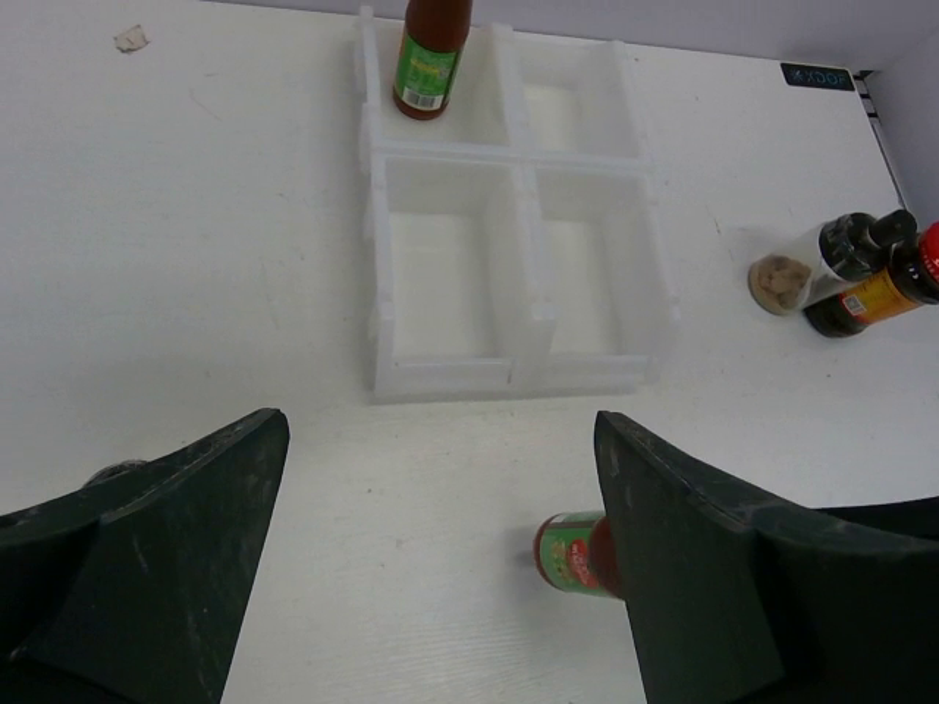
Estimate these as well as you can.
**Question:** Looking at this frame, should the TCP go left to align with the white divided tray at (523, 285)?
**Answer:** no

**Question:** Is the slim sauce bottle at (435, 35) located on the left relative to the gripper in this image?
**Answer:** yes

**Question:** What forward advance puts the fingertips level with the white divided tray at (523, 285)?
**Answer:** 23.8cm

